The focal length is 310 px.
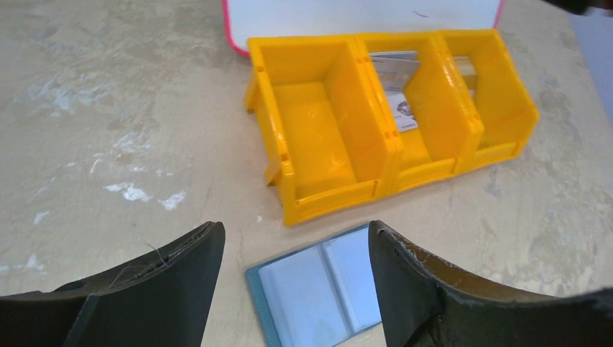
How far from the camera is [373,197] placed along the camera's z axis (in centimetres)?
34.0

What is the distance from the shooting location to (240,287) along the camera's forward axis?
0.991 feet

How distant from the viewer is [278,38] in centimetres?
30.3

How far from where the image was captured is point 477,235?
1.361 feet

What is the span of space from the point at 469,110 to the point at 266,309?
31.3 cm

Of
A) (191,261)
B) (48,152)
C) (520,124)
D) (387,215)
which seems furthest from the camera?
(520,124)

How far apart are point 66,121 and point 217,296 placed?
8.71 inches

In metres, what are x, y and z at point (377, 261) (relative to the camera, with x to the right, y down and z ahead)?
(0.028, 0.035, 0.129)

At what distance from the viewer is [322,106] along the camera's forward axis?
1.272 ft

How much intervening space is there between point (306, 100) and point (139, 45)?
19.5 cm

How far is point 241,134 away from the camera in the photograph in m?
0.35

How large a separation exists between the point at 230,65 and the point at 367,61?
161 mm

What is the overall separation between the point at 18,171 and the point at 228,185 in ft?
0.59

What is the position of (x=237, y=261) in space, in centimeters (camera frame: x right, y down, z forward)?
(-7.3, 8.4, 30.8)

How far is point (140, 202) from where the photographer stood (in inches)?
11.59

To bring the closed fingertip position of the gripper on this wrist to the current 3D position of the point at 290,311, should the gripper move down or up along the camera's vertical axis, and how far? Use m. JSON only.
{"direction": "down", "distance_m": 0.106}

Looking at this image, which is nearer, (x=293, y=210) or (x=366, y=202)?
(x=293, y=210)

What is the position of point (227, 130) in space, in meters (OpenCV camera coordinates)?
(-0.093, -0.051, 0.343)

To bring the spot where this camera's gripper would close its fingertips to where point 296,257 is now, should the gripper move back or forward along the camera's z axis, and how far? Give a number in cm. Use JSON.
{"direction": "forward", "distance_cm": 16.8}

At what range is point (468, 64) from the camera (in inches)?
17.90

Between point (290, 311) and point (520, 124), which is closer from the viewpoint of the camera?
point (290, 311)

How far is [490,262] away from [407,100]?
24.5cm

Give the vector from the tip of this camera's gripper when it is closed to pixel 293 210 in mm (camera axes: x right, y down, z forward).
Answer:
(-9, 7, 150)

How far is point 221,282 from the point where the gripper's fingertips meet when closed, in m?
0.19

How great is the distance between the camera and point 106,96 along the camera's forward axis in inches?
12.29

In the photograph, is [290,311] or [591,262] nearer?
[290,311]

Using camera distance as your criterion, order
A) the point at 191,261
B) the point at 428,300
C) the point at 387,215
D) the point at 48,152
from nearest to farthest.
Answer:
the point at 428,300 → the point at 191,261 → the point at 48,152 → the point at 387,215
